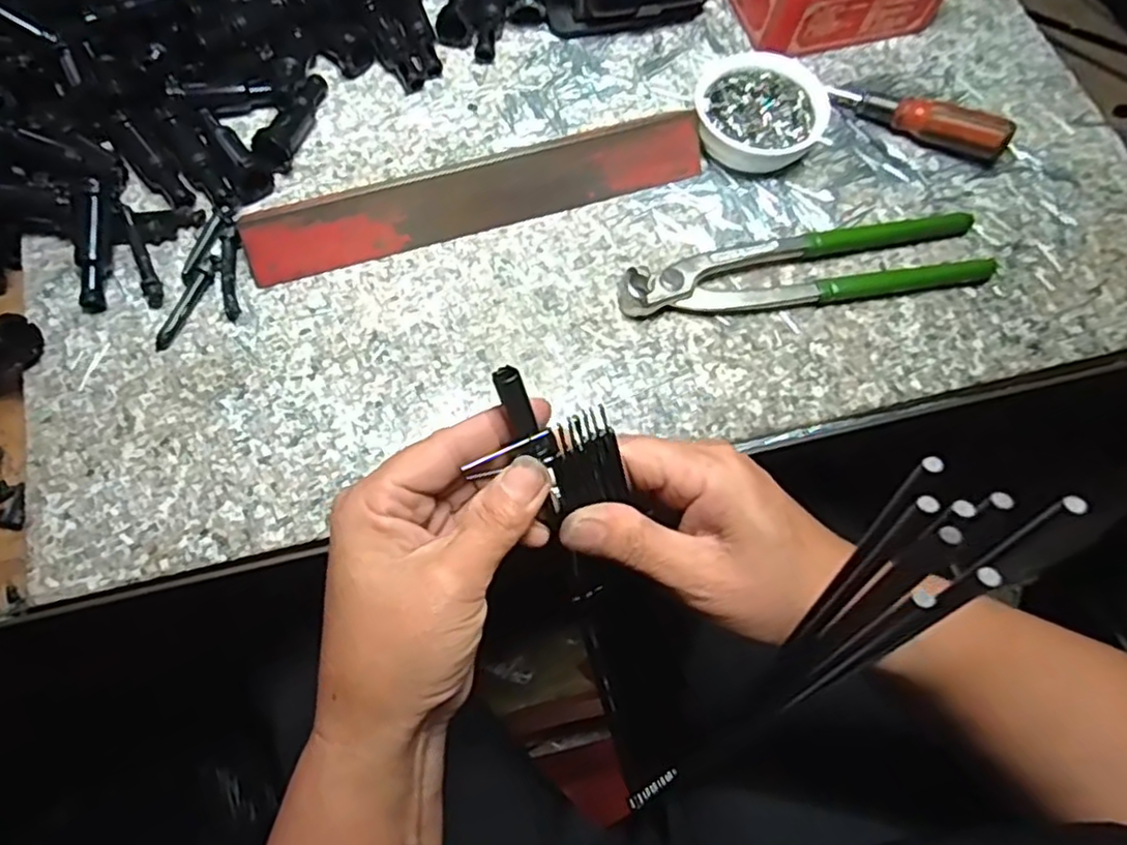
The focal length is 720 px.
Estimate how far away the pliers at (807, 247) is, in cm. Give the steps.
Edge pixels: (620, 312), (993, 261)
Real size across the view ≈ 20.1 cm
Apparent size = √((993 - 620)² + (312 - 261)²) = 376 px
Distance from the camera = focal length × real size / apparent size = 720 × 20.1 / 376 = 38.5 cm
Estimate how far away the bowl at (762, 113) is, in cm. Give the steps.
Edge pixels: (694, 111), (832, 111)
Real size across the view ≈ 7.9 cm
Apparent size = 832 - 694 = 138 px
Distance from the camera = focal length × real size / apparent size = 720 × 7.9 / 138 = 41.2 cm
